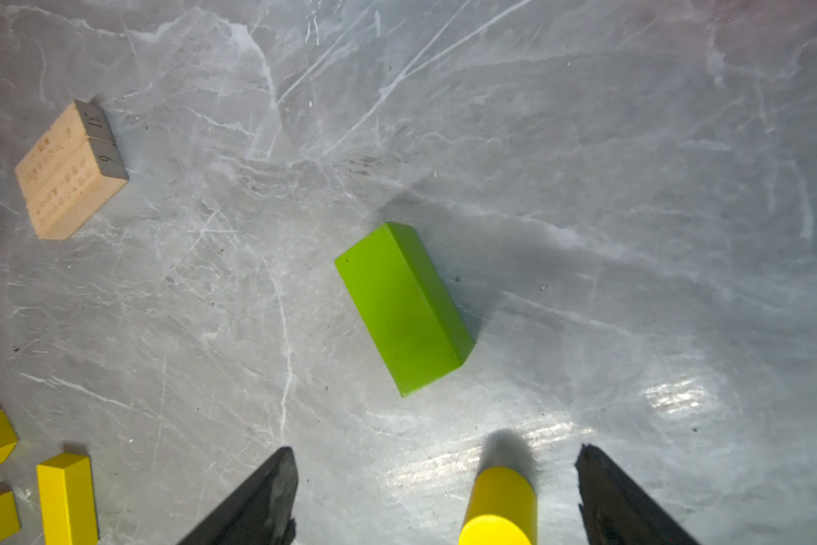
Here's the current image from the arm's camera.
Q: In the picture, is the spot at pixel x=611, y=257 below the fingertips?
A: No.
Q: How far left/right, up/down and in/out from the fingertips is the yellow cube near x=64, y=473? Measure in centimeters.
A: Relative to the jaws and in their own frame, the yellow cube near x=64, y=473 is 25.3cm left, 12.7cm down and 8.5cm forward.
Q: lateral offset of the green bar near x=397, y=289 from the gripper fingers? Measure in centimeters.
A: Relative to the jaws, the side-to-side position of the green bar near x=397, y=289 is 1.4cm left.
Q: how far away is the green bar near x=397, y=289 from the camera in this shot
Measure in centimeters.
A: The range from the camera to the green bar near x=397, y=289 is 13.1cm.
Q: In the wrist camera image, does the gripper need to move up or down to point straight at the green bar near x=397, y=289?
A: Going by the hand-eye camera, the hand must shift toward the green bar near x=397, y=289 up.
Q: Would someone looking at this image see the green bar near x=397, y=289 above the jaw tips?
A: Yes.
